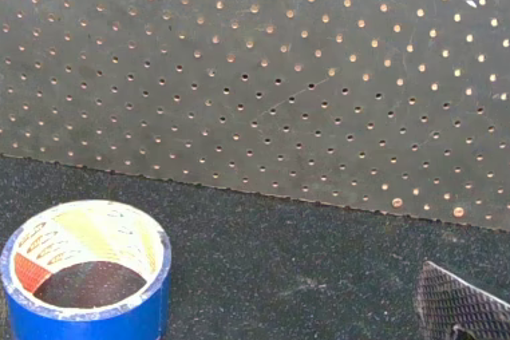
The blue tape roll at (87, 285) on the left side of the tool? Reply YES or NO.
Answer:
YES.
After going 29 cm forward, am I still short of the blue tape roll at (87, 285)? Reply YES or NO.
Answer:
NO.
